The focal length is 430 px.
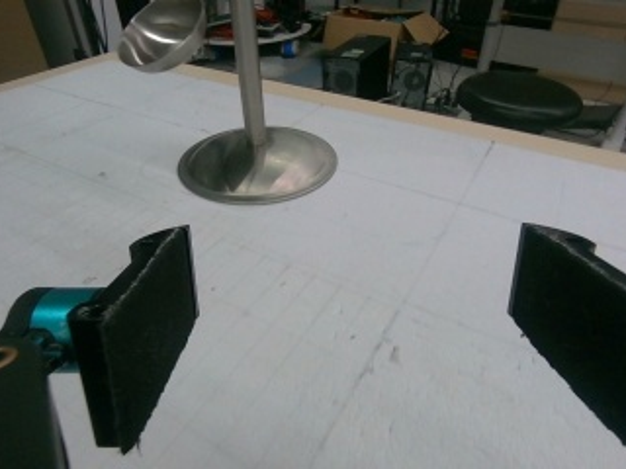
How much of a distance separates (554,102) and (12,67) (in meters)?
2.022

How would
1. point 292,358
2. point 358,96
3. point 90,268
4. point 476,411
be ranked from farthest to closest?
point 358,96
point 90,268
point 292,358
point 476,411

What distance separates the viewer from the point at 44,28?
2032mm

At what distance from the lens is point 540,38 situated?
1725mm

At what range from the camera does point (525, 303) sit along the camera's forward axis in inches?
3.84

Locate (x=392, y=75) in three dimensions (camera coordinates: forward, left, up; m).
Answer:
(1.827, -0.340, 0.686)

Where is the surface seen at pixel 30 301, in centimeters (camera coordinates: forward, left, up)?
(7.2, 4.9, -1.2)

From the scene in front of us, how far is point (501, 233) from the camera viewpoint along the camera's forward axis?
0.315 metres

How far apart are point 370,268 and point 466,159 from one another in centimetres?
18.8

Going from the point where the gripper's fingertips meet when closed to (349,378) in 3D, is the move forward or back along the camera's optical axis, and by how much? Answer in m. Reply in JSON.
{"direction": "forward", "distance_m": 0.107}

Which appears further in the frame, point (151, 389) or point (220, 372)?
point (220, 372)

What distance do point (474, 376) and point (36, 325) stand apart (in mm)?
207

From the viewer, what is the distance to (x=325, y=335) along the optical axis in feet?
0.791

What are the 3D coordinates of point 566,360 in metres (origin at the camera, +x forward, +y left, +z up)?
(0.084, -0.050, -0.025)

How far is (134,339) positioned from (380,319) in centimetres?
19.5

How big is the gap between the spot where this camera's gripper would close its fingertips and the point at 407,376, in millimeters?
133

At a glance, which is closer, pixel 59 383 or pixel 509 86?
pixel 59 383

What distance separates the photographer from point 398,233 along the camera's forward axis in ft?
1.036

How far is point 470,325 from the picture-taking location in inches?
9.72

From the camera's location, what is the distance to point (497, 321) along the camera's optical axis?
249 millimetres

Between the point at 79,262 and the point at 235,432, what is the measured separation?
0.173 metres

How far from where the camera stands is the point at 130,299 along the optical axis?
70mm

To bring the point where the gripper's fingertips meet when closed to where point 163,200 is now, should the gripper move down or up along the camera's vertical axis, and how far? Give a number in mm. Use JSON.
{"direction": "up", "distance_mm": 35}

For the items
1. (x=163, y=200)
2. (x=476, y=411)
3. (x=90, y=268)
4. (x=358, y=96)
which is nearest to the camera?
(x=476, y=411)

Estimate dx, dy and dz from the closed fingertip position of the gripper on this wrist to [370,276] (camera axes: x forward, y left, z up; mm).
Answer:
(167, -30, -21)

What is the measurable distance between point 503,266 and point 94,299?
27.2 cm
